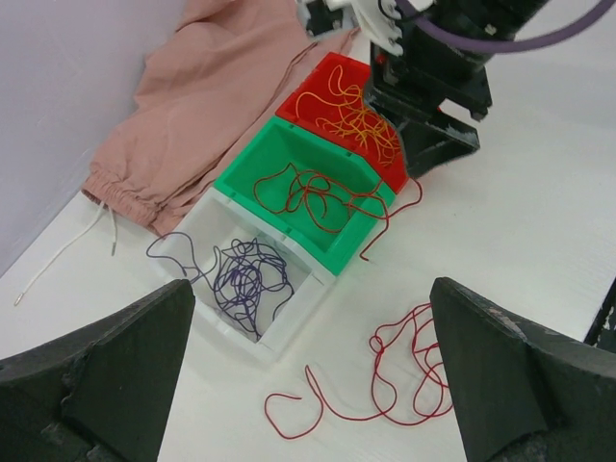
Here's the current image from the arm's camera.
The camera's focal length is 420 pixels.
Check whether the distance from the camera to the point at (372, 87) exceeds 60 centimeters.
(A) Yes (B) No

(B) No

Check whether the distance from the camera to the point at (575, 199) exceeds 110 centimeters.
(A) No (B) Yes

(A) No

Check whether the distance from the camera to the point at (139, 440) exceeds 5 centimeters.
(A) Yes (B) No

(A) Yes

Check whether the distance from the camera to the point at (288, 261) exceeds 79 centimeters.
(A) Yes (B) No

(B) No

